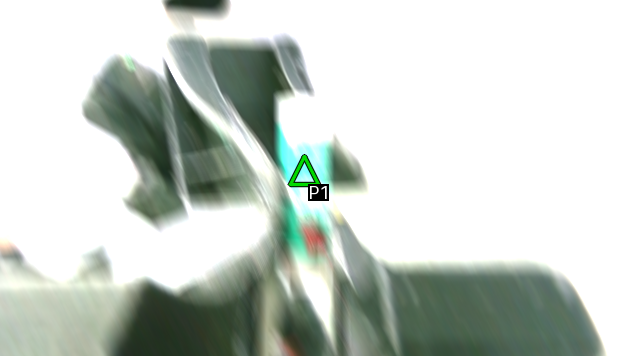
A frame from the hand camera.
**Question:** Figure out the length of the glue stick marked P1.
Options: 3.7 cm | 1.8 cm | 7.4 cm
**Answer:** 7.4 cm

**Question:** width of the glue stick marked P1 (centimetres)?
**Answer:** 1.6 cm

